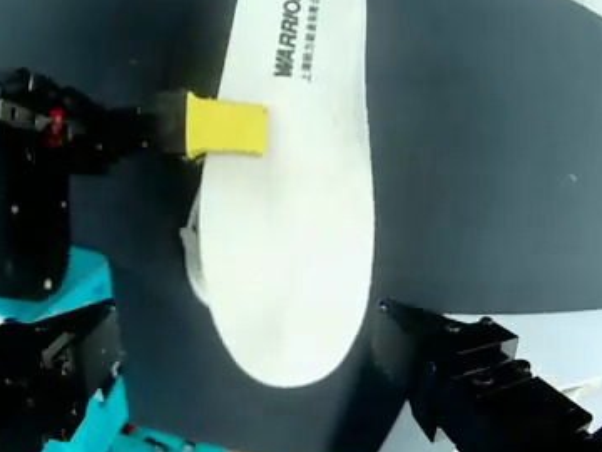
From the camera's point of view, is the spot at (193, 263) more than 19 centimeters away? yes
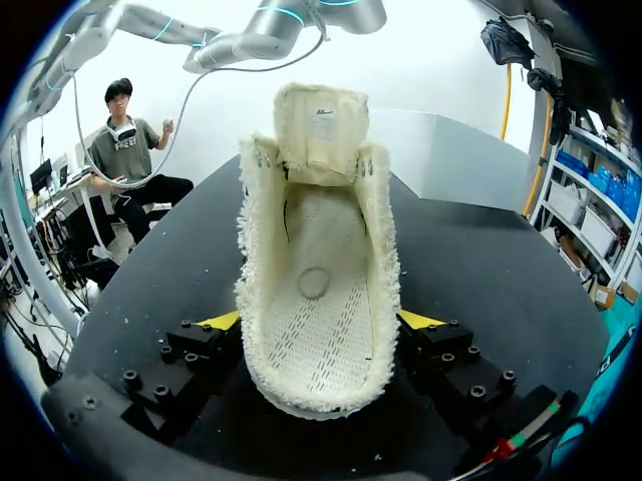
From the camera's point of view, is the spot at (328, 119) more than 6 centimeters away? yes
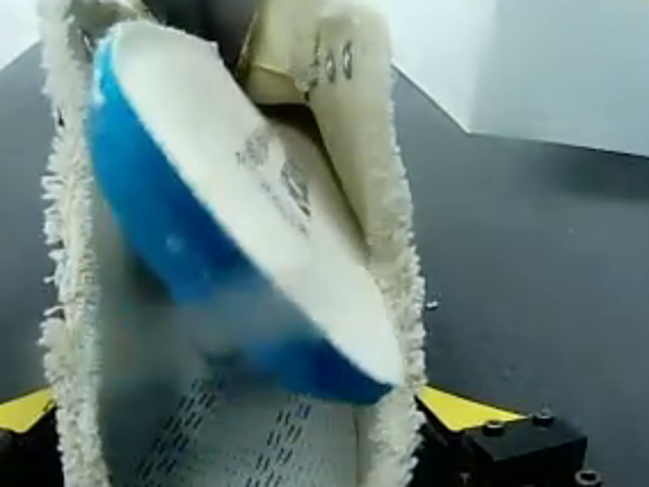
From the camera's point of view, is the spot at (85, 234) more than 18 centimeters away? no
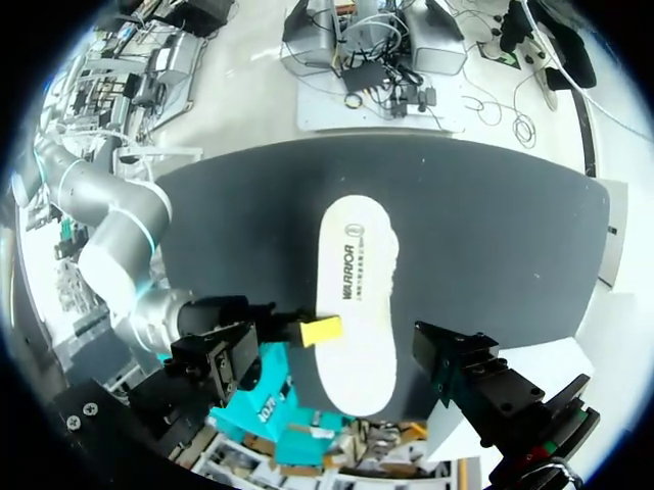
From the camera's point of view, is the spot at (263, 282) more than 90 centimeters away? no
